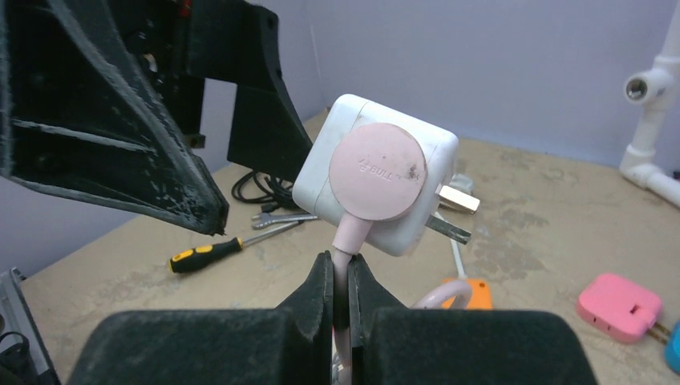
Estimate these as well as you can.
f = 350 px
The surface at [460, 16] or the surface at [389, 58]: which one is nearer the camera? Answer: surface at [460, 16]
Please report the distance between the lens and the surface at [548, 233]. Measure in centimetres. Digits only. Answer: 45.4
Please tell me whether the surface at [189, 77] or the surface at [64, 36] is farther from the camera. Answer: surface at [189, 77]
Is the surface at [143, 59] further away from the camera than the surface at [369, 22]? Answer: no
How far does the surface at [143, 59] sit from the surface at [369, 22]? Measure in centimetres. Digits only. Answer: 66.0
